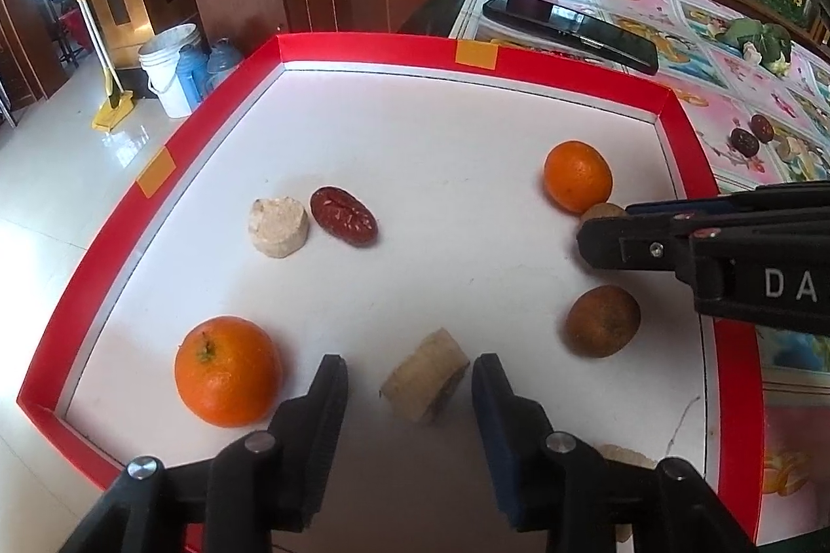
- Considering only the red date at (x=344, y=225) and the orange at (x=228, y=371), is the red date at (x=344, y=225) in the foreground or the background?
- the background
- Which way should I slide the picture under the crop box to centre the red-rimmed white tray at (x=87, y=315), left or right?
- right
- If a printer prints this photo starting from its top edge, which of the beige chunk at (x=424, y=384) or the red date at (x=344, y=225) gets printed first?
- the red date
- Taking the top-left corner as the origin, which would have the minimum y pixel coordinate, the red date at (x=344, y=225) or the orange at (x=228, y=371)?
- the red date
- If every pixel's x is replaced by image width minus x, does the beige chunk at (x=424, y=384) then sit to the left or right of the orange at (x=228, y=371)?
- left
